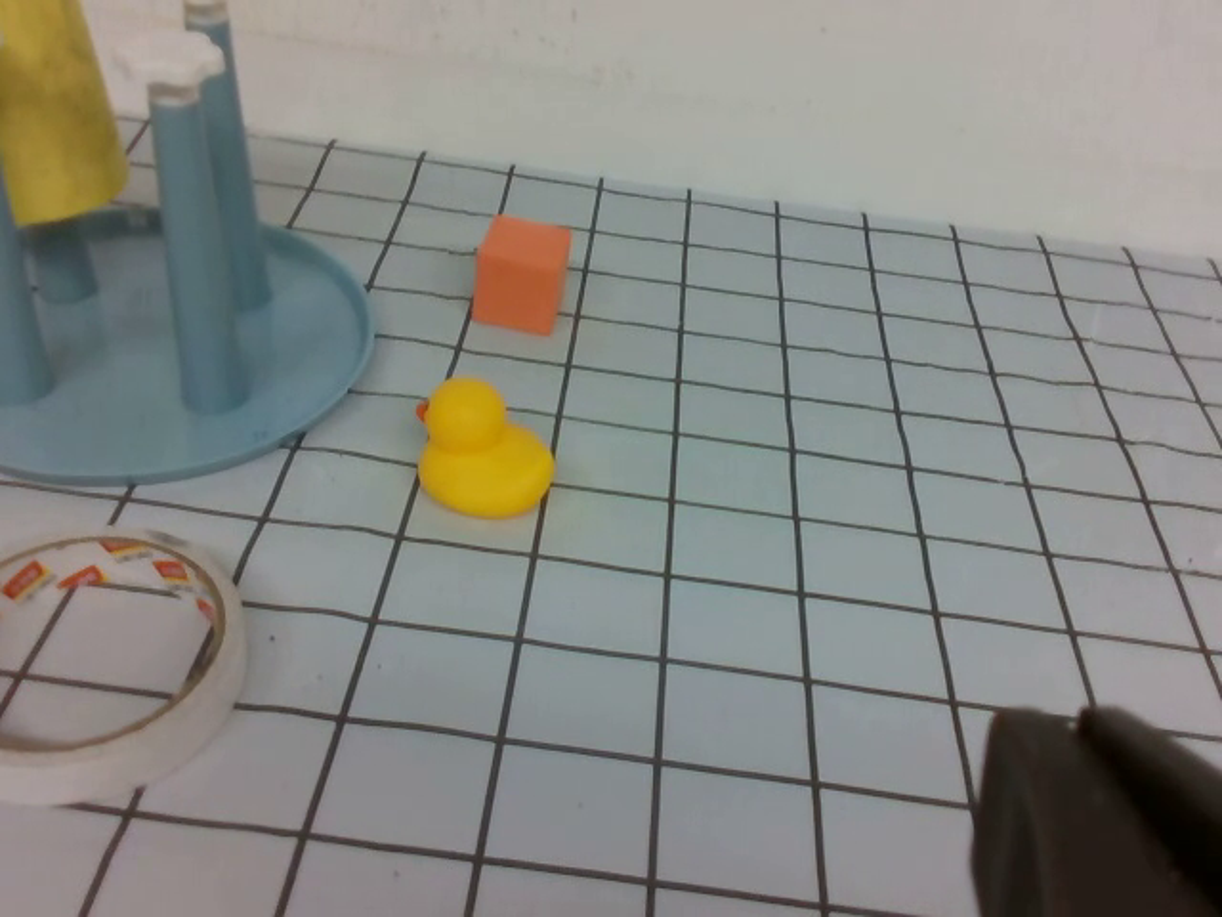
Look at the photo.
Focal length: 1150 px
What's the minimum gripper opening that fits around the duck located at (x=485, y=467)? 5.4 centimetres
